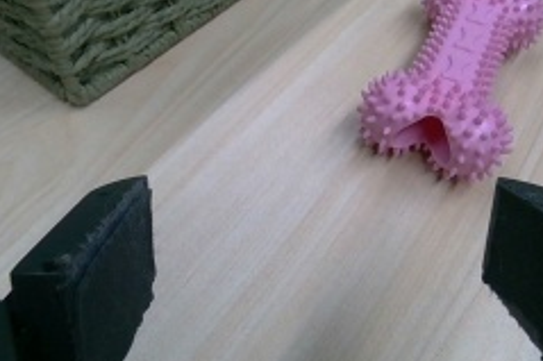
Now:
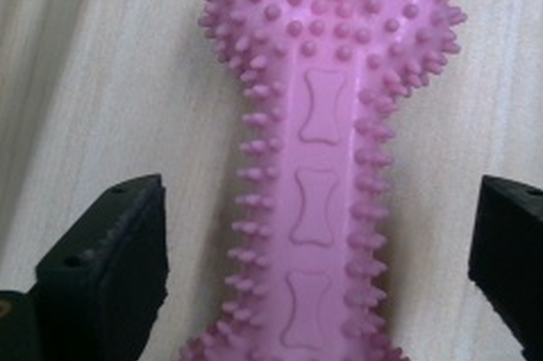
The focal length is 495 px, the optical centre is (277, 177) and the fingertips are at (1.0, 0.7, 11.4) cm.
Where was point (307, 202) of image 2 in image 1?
[452, 65]
